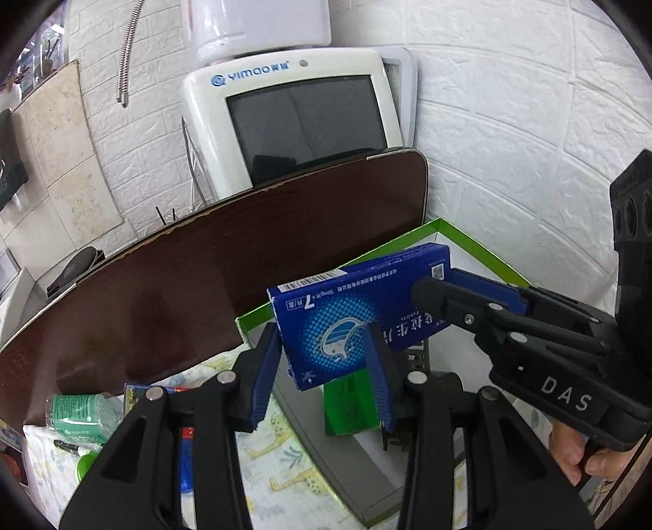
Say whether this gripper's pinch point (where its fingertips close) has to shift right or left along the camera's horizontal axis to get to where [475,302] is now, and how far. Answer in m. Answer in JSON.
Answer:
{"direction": "right", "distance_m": 0.066}

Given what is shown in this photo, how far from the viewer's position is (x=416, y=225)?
0.955 ft

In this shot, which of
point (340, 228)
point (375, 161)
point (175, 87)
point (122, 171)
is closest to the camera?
point (375, 161)

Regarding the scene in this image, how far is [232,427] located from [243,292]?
0.158 m

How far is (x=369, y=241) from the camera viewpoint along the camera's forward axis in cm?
26.1

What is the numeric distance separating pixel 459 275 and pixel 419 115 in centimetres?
22.0

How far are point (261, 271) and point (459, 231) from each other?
23.3cm

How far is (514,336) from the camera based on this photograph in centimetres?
6.6

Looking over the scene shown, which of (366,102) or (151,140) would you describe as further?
(151,140)

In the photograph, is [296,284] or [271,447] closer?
[296,284]

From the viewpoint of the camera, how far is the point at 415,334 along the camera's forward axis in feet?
0.421

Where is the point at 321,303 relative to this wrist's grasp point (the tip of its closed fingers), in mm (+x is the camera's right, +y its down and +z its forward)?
(-3, -19, -26)

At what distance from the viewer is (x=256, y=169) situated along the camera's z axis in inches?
7.79

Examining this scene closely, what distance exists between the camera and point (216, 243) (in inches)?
6.79

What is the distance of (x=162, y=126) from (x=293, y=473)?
0.710 meters

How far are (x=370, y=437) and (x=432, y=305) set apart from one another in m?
0.152

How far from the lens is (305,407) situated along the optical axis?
0.209 meters

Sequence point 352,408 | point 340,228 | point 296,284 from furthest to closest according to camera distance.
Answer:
point 340,228 > point 352,408 > point 296,284

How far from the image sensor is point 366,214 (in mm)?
237

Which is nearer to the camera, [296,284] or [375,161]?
[296,284]

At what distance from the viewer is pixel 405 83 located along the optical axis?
212mm

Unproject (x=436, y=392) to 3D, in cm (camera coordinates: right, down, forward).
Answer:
(3.4, 3.9, 6.5)

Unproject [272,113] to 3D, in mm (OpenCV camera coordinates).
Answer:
(-49, -134, 184)

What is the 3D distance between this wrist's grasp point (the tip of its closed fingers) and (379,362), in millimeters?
50

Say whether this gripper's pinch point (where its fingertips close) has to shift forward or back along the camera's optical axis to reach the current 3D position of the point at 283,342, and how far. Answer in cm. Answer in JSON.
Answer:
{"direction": "back", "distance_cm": 2.6}

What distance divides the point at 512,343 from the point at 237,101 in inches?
9.23

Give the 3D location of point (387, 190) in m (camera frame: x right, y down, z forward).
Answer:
(0.058, -0.075, 0.233)
